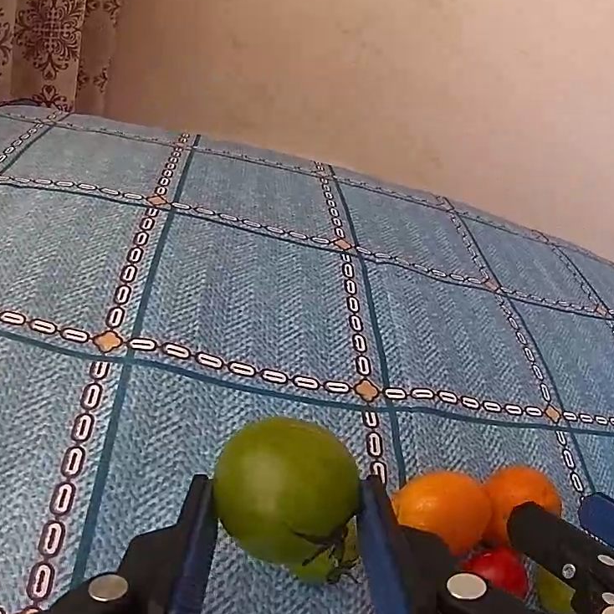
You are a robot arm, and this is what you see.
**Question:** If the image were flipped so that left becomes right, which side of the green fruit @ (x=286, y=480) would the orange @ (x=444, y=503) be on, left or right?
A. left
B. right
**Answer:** A.

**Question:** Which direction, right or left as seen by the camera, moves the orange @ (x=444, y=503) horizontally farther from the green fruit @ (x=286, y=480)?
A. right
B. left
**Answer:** A.

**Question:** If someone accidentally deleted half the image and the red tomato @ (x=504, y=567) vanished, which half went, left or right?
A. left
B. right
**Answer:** B.

